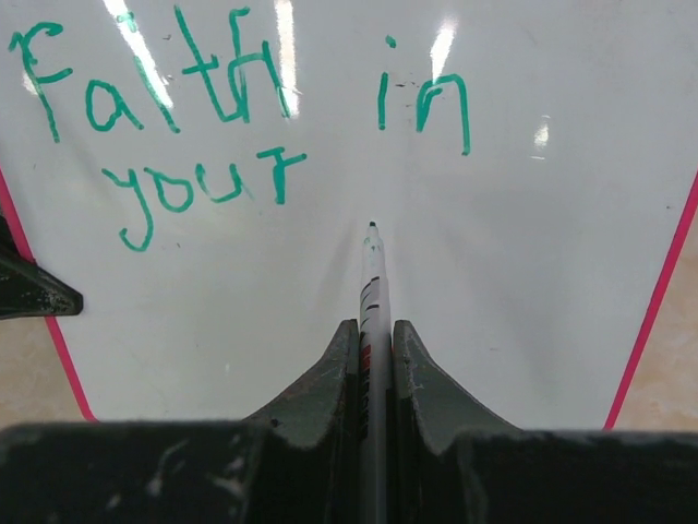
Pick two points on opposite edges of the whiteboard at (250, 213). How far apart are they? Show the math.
Real span ≈ 34.5 cm
Edges: (8, 213), (690, 213)
Apparent span = 690 - 8 = 682 px
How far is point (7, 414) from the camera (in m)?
0.336
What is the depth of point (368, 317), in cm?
13.7
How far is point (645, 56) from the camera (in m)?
0.199
